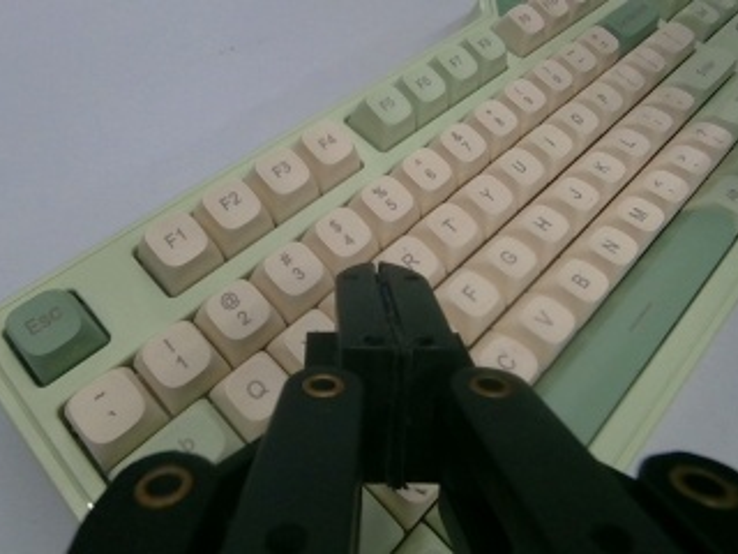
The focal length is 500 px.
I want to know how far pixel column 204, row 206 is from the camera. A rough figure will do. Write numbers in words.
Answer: fourteen centimetres
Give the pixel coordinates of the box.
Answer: not in the image
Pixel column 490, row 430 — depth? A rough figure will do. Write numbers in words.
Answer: six centimetres
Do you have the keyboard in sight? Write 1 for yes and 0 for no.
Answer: 1
